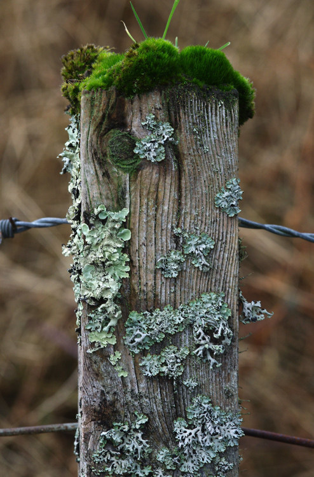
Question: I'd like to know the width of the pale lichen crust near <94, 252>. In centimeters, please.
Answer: roughly 3.7 cm

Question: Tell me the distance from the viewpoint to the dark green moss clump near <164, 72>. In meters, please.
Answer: roughly 0.320 m

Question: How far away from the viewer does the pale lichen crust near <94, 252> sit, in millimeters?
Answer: roughly 325 mm

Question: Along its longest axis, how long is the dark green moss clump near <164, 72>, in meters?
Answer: roughly 0.105 m

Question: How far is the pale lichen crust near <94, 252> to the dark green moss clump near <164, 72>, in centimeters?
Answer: roughly 10.8 cm

